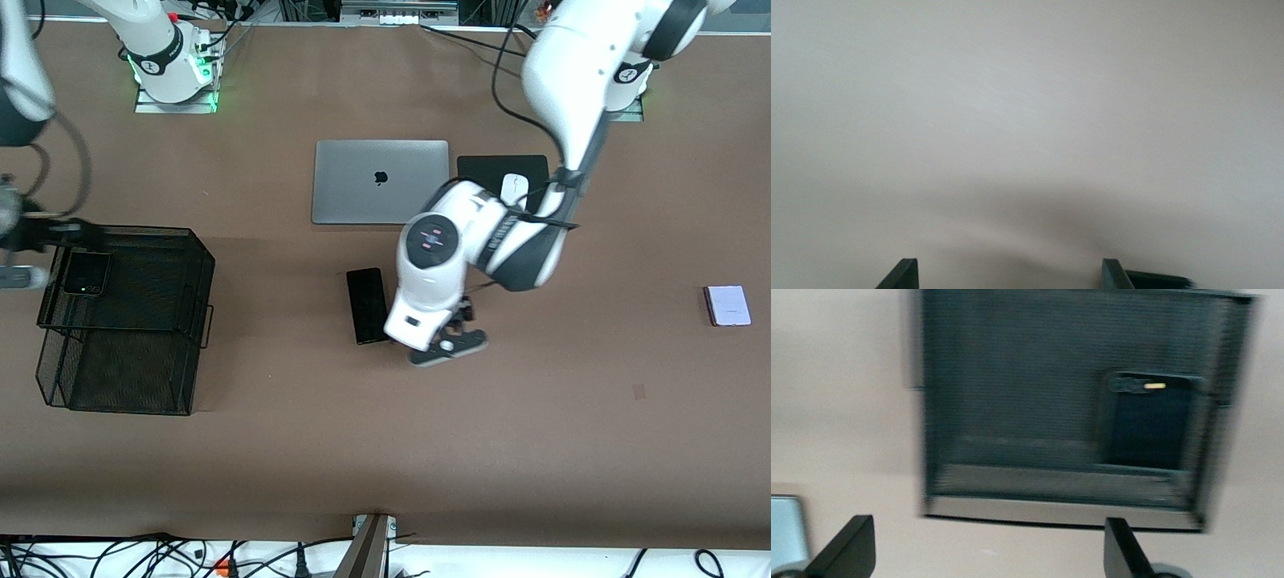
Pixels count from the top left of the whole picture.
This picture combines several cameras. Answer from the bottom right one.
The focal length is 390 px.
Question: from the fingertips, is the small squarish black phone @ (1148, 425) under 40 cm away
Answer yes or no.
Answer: Yes

